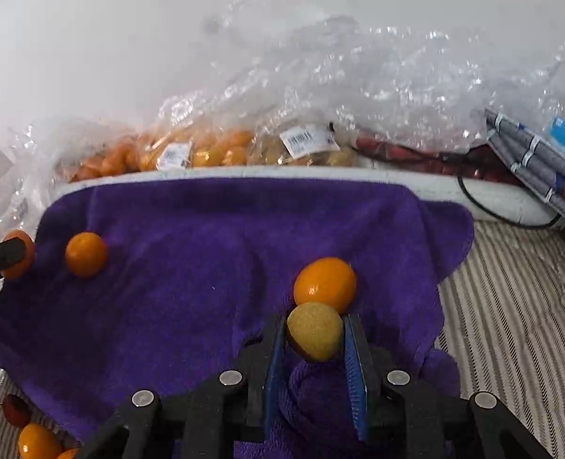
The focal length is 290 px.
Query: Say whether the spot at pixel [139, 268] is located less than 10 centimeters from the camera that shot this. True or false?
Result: false
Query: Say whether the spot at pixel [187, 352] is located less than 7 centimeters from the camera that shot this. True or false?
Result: false
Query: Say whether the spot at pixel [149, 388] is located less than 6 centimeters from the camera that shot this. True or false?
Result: false
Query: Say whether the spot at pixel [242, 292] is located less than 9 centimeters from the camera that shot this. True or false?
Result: false
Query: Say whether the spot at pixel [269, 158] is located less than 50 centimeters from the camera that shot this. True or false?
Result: true
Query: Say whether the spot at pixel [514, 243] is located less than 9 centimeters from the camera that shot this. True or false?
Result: false
